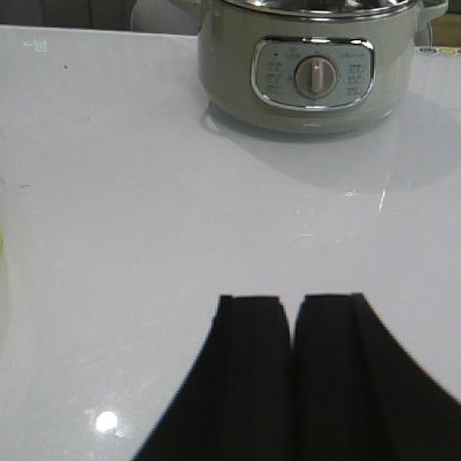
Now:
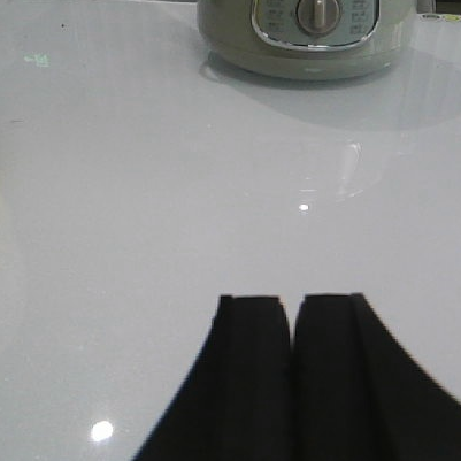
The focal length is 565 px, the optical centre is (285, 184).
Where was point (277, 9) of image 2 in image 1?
[276, 73]
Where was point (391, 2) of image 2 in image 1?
[387, 62]
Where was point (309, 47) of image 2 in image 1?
[307, 108]
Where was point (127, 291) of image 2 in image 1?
[133, 385]
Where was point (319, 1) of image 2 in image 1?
[316, 67]
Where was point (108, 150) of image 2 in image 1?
[113, 218]
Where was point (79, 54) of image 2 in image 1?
[83, 102]
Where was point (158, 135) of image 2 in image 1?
[160, 199]
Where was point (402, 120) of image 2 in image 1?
[397, 178]
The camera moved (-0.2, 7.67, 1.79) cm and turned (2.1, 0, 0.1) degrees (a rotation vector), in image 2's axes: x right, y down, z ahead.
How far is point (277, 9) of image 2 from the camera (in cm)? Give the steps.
In image 1: (276, 73)
Lens distortion: small
With the camera's turn undone = (276, 73) rotated by (-2.1, 0, -0.1) degrees = (276, 94)
Shift in y = 94 − 9 = 85 px
Pixels from centre = 94 − 184 = -90 px
Depth = (focal length × move down − pixels from centre × move ahead) ÷ shift = (565 × 7.67 − (-90) × 1.79) ÷ 85 = (4333.55 − (-161.1)) ÷ 85 = 4494.65 ÷ 85 = 52.9 cm
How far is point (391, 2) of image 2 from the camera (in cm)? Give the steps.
In image 1: (387, 62)
Lens distortion: small
With the camera's turn undone = (387, 62) rotated by (-2.1, 0, -0.1) degrees = (386, 83)
Shift in y = 83 − 2 = 81 px
Pixels from centre = 83 − 184 = -101 px
Depth = (focal length × move down − pixels from centre × move ahead) ÷ shift = (565 × 7.67 − (-101) × 1.79) ÷ 81 = (4333.55 − (-180.79)) ÷ 81 = 4514.34 ÷ 81 = 55.7 cm
